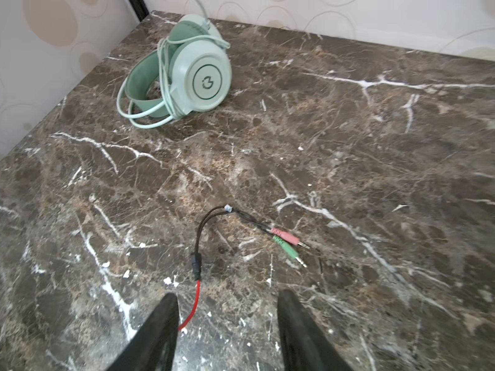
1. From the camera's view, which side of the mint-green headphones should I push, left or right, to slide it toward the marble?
left
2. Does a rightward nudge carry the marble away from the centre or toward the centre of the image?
away from the centre
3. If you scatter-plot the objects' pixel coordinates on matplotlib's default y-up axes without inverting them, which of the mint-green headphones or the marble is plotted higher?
the marble
